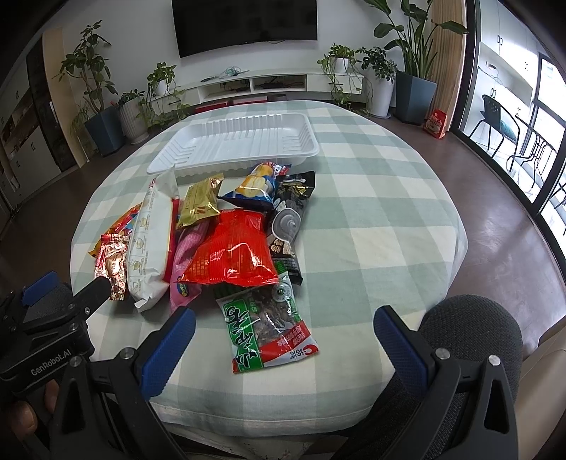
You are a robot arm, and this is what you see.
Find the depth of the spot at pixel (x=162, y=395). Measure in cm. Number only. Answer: 12.5
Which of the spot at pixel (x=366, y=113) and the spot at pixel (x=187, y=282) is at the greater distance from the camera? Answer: spot at pixel (x=366, y=113)
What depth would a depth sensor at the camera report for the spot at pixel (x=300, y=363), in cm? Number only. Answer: 14.6
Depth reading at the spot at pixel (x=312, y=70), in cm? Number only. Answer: 151.3
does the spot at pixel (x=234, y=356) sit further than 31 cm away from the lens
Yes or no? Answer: no
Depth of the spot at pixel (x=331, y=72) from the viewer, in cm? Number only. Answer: 143.1
